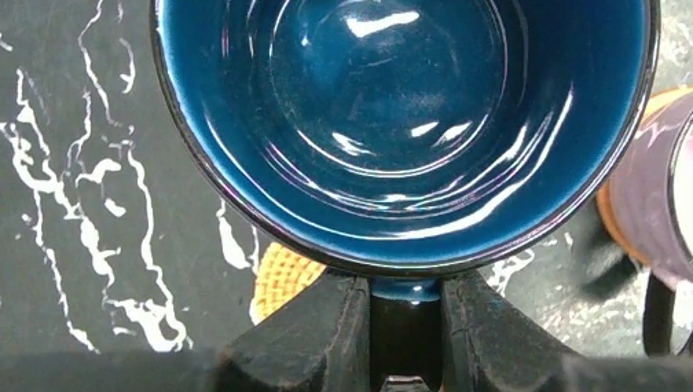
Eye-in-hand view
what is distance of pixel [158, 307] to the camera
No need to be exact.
~32 cm
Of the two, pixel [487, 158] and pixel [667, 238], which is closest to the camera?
Pixel [487, 158]
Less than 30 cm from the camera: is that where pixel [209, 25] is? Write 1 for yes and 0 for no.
1
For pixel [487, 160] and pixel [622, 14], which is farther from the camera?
Pixel [487, 160]
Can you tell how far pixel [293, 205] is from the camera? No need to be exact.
~12 cm
